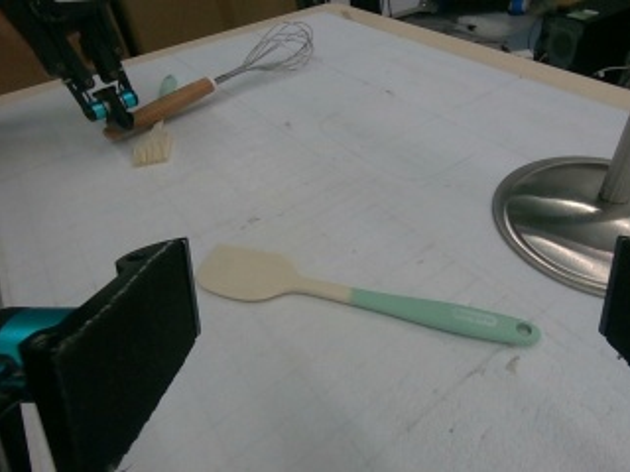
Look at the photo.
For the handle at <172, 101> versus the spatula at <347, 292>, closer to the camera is the spatula.
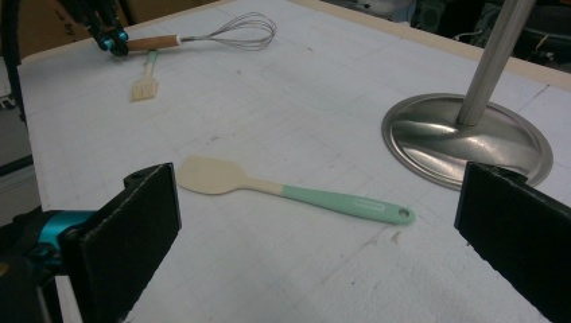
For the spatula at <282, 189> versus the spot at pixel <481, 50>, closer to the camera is the spatula at <282, 189>.
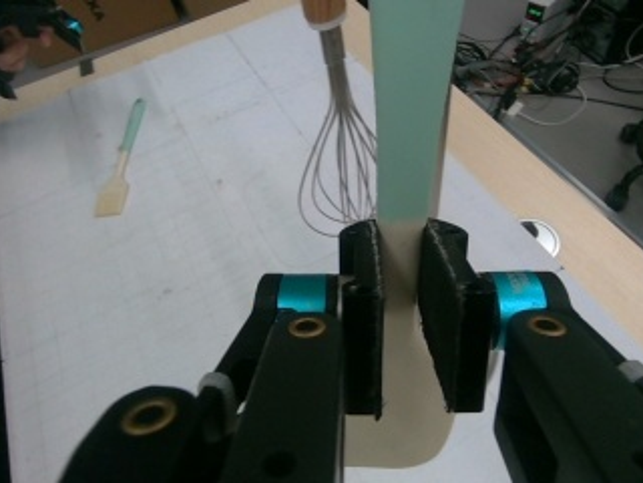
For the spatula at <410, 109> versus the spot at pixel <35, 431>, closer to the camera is the spatula at <410, 109>.
